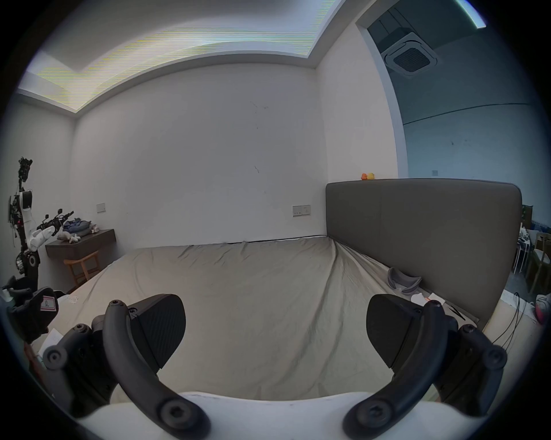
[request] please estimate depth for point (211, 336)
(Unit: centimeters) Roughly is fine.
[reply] It's about 43 centimeters away.
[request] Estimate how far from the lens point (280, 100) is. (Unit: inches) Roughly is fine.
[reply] It's roughly 52 inches from the lens.
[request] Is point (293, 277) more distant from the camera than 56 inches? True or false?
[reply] False
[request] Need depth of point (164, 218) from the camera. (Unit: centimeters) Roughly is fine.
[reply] Close to 130 centimeters.
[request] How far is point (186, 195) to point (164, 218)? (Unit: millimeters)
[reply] It comes to 316 millimeters.
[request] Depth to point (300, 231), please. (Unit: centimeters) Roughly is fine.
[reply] Roughly 156 centimeters.
